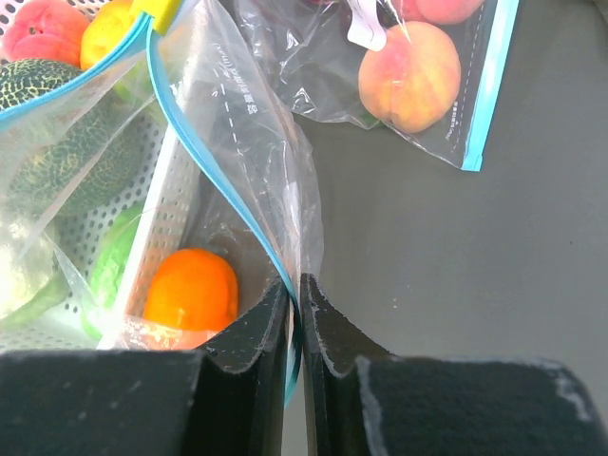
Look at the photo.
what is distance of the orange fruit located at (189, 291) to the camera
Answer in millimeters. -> The camera is 261 mm from the orange fruit located at (189, 291).
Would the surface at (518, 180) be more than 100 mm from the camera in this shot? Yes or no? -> Yes
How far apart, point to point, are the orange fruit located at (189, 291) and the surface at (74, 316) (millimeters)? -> Roughly 146 mm.
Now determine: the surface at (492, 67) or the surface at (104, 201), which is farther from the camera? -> The surface at (104, 201) is the more distant one.
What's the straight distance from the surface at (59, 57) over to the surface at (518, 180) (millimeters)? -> Just about 400 mm.
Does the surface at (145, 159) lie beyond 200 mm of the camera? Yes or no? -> Yes
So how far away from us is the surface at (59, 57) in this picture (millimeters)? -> It's 324 mm away.
